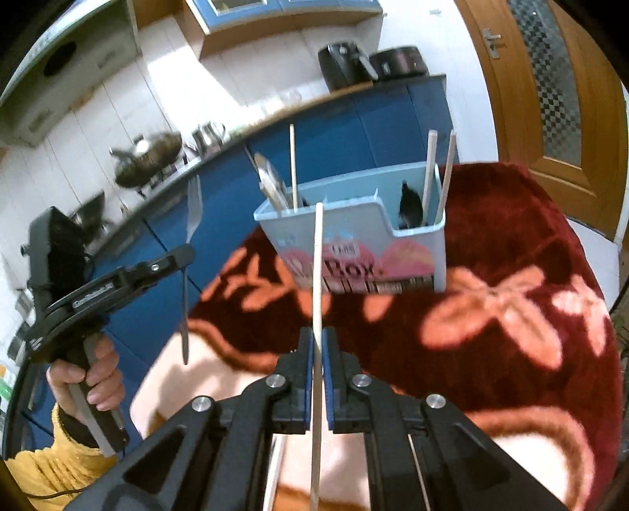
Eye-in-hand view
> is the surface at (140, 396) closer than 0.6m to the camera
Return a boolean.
true
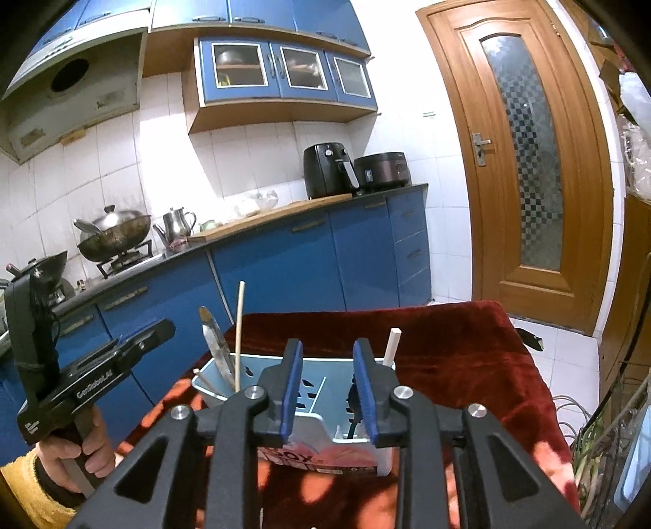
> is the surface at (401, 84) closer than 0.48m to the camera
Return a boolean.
false
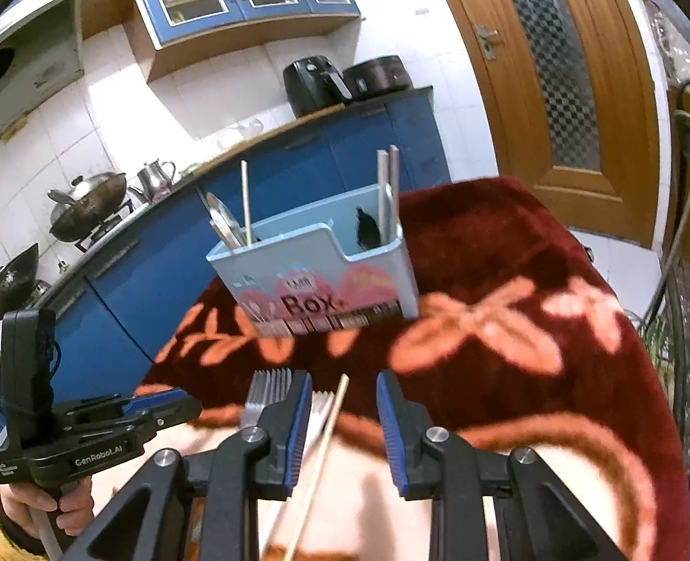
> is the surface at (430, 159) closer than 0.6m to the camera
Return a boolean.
false
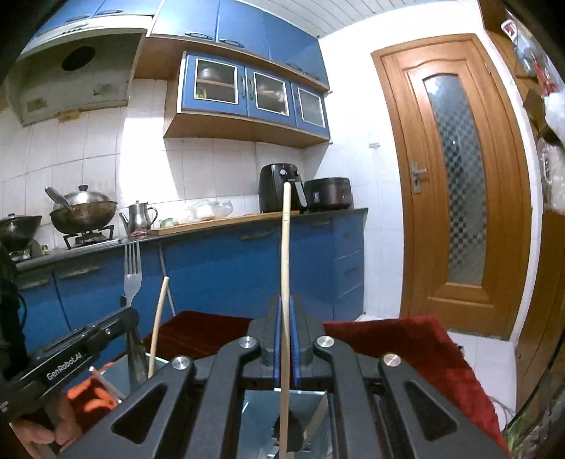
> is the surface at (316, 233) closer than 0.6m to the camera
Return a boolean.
false
